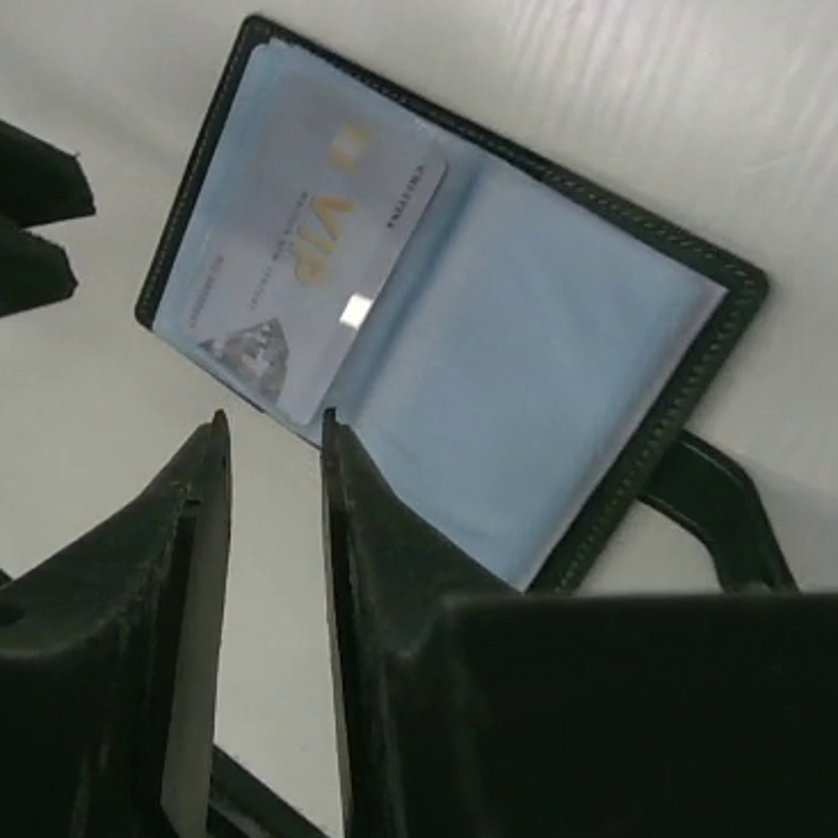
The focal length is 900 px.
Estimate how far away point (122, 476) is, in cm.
31.1
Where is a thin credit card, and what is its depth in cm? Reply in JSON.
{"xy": [334, 190], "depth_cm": 24.2}
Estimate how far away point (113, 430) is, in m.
0.31
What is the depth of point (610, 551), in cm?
22.4
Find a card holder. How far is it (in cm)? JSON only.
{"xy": [368, 259], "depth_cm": 24.0}
